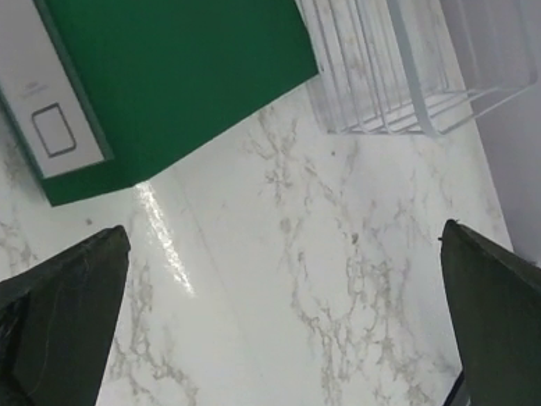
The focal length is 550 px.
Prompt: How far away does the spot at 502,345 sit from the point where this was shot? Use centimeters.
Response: roughly 10.5 centimeters

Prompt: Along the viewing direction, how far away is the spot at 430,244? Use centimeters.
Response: roughly 61.9 centimeters

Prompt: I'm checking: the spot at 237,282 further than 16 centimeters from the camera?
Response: yes

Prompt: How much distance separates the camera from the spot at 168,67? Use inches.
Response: roughly 11.5 inches

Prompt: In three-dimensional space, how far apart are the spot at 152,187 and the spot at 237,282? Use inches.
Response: roughly 3.8 inches

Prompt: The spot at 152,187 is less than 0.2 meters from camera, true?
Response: no

